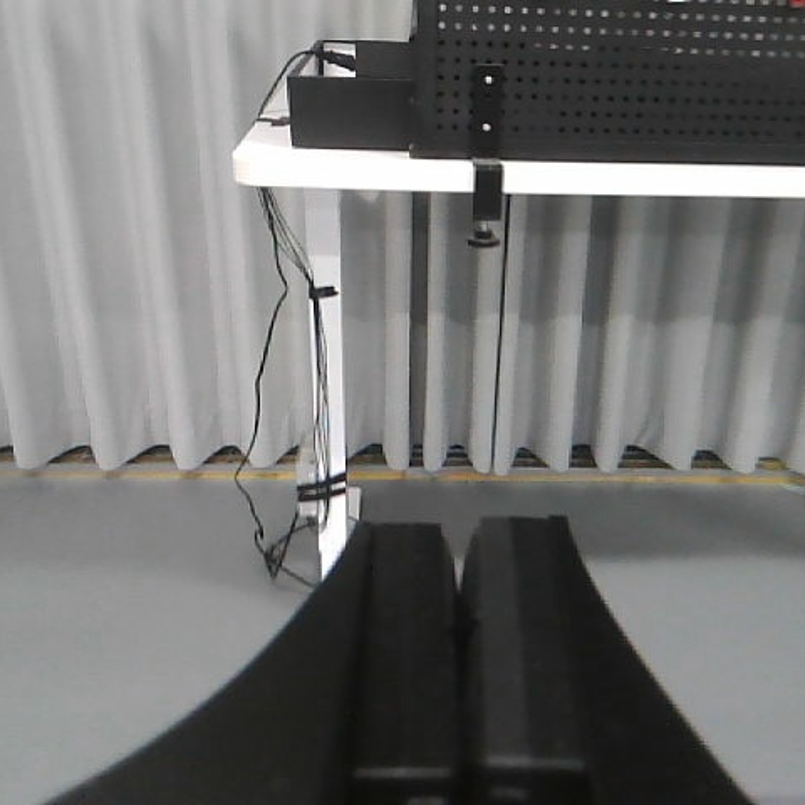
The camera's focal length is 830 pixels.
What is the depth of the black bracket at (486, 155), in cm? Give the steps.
Physical span ~ 18.1 cm
Edge pixels: (485, 247), (488, 64)
Span in pixels = sqrt((488 - 485)**2 + (247 - 64)**2) = 183 px
Distance = focal length * physical span / span in pixels = 830 * 18.1 / 183 = 82.1 cm
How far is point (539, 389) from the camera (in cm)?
177.8
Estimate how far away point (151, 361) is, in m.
1.722
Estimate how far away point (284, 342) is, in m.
1.726
